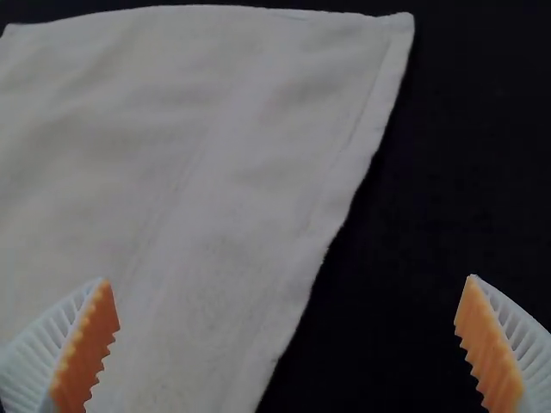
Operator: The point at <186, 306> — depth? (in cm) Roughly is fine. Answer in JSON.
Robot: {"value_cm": 20}
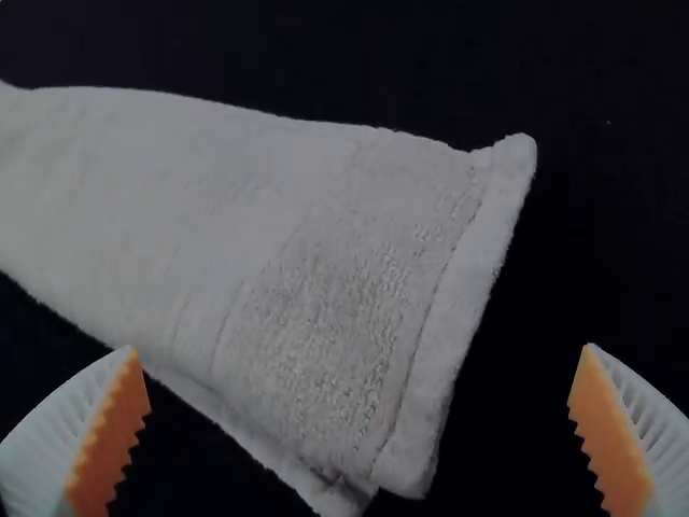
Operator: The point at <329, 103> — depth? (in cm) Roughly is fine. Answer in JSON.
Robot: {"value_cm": 23}
